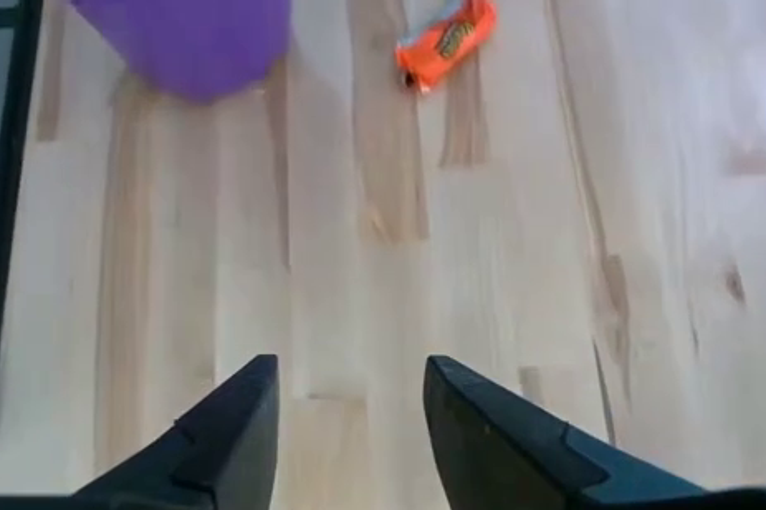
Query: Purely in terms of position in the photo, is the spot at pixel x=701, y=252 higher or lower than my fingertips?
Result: higher
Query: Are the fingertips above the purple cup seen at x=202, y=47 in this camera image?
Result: no
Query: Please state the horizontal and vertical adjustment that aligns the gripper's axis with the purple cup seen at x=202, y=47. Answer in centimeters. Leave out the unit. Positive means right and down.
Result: -7.5, -8.2
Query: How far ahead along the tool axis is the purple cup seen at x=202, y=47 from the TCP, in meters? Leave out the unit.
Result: 0.236
